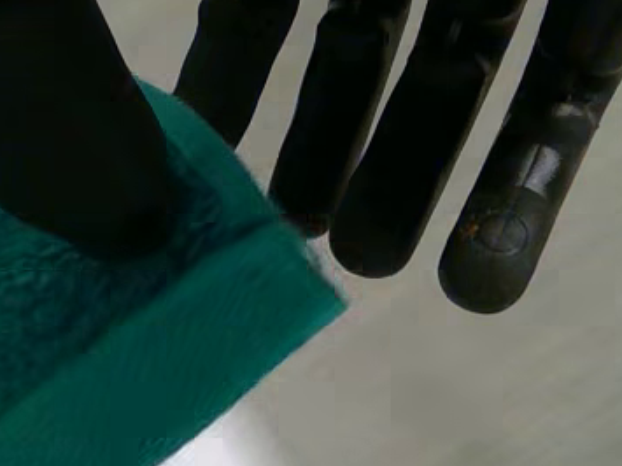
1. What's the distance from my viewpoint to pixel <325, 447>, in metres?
0.572 m
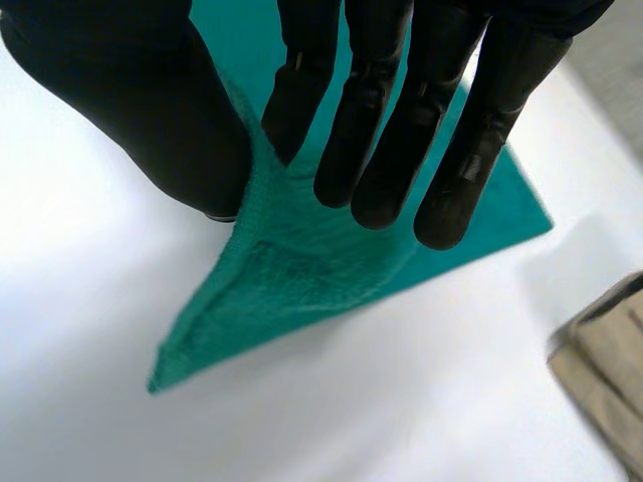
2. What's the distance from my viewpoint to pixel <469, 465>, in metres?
0.235 m
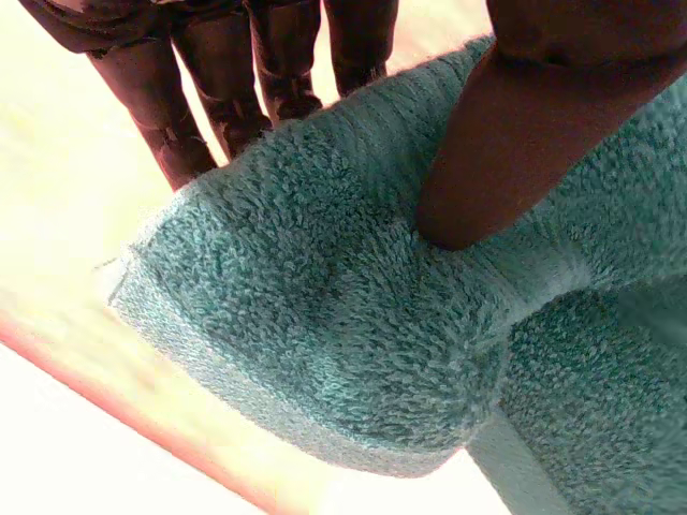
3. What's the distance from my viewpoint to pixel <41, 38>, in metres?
0.481 m
